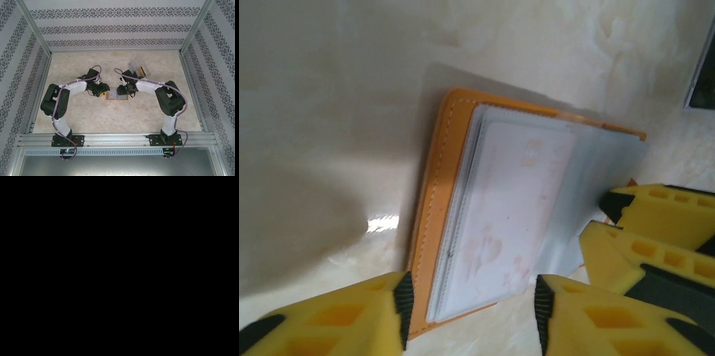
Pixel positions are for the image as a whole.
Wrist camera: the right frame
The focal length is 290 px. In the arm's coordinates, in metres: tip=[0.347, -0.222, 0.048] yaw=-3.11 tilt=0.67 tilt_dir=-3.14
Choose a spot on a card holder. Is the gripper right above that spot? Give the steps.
Card holder: pixel (434, 215)
Where the gripper would land: (433, 247)
Error right in the image ~ 0.001 m
Error up in the image ~ 0.014 m
Image right, in the arm's axes = (cos(yaw), sin(yaw)) = (cos(-3.11), sin(-3.11)) = (-1.000, -0.032)
Image up, in the arm's axes = (-sin(yaw), cos(yaw)) = (0.032, -1.000)
Move = error right * image right + error up * image up = 0.001 * (-1.000, -0.032) + 0.014 * (0.032, -1.000) = (-0.001, -0.014) m
New position = tip + move = (0.347, -0.222) + (-0.001, -0.014) = (0.346, -0.236) m
Length of the move = sqrt((-0.001)**2 + (-0.014)**2) = 0.014 m
Lined up (within 0.02 m)? 0.014 < 0.02, so yes
